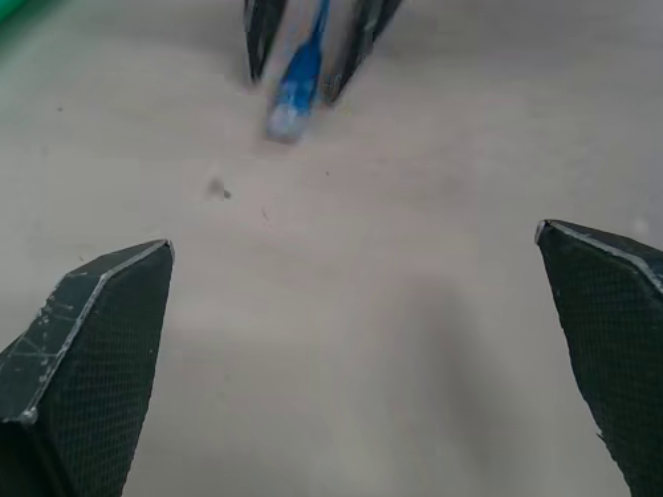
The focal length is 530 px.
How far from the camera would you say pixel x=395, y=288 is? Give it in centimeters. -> about 12.7 cm
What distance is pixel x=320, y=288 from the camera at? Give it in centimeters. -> about 12.6 cm
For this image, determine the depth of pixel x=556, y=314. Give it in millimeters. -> about 120 mm
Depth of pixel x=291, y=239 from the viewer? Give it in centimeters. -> about 13.4 cm
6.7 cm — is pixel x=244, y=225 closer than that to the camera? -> no
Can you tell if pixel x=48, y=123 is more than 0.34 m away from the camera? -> no
